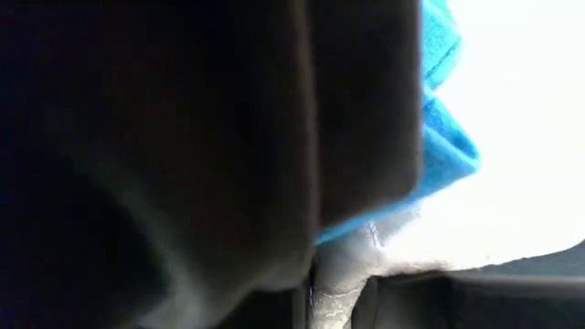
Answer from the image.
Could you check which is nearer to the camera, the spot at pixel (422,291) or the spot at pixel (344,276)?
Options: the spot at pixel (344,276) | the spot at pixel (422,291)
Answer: the spot at pixel (422,291)
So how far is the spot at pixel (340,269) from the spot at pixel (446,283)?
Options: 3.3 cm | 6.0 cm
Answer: 3.3 cm
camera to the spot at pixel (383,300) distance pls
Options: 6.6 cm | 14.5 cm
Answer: 6.6 cm
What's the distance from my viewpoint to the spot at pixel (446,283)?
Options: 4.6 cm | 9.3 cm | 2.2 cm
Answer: 4.6 cm
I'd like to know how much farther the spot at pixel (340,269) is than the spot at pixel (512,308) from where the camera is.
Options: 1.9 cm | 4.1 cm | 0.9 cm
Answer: 4.1 cm
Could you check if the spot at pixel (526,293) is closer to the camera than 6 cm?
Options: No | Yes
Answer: Yes
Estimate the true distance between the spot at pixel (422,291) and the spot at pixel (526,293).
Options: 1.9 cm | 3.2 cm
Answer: 1.9 cm
